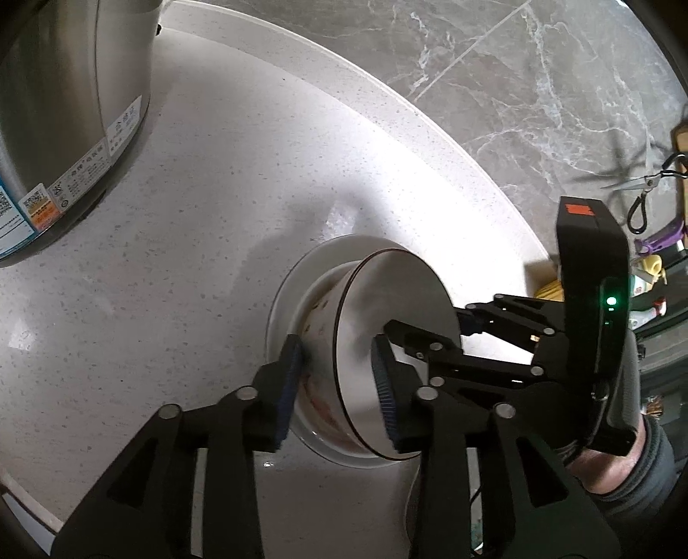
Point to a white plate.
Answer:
(297, 279)
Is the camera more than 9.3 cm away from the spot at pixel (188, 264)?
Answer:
Yes.
